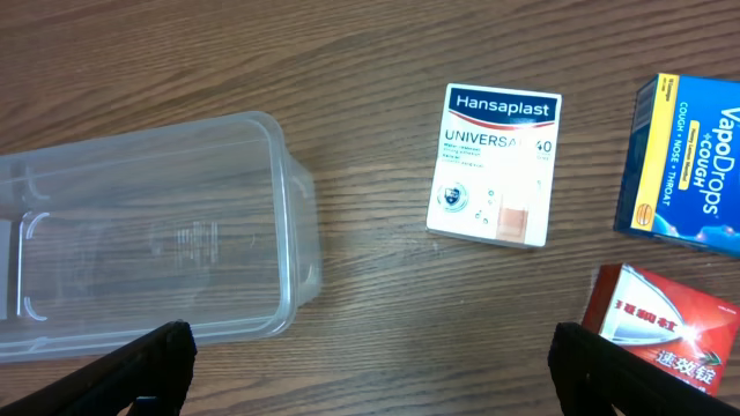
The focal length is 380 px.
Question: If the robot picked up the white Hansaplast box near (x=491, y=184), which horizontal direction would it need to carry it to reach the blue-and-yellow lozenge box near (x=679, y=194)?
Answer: Right

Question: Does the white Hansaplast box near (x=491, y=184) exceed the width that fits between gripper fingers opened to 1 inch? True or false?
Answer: True

